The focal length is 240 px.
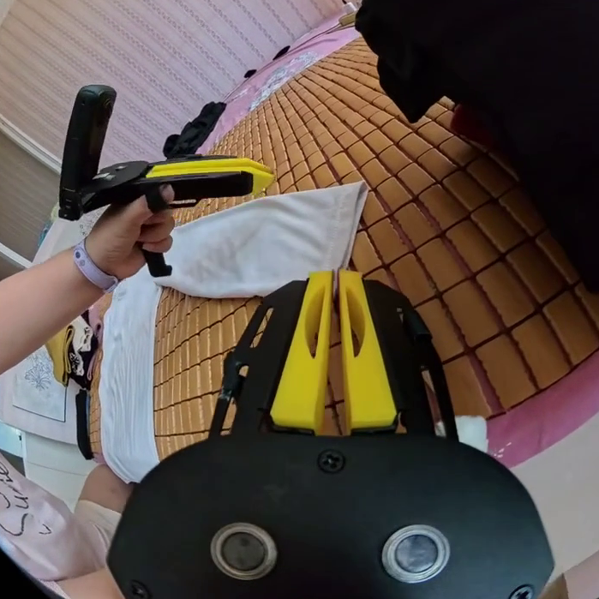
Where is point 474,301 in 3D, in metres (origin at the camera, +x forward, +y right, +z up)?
(0.143, 0.125, -0.004)

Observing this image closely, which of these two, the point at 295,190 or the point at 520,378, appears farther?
the point at 295,190

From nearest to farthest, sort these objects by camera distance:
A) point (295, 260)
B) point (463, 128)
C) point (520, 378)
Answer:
1. point (520, 378)
2. point (463, 128)
3. point (295, 260)

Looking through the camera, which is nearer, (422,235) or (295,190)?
(422,235)

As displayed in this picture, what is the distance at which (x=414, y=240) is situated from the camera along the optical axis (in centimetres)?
18.8

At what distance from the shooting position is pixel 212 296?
351mm

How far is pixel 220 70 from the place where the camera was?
1274mm

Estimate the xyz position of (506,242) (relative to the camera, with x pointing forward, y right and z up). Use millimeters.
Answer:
(135, 156, 39)

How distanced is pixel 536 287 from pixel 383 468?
0.167 meters

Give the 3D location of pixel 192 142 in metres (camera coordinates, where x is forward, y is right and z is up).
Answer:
(1.055, -0.606, 0.810)

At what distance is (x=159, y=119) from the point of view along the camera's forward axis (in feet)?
4.929

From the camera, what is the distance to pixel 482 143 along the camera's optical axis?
157mm

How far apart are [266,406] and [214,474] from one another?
0.024m

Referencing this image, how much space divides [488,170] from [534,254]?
0.309 ft

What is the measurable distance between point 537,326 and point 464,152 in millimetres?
180

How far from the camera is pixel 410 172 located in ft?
0.689

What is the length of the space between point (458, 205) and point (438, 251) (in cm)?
4.9

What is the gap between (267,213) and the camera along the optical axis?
1.038 ft

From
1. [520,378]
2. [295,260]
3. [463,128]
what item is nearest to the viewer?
[520,378]

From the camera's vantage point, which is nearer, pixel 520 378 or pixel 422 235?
pixel 520 378

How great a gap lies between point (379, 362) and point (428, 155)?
0.791ft

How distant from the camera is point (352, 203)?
239 mm

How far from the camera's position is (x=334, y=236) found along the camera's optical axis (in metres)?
0.241
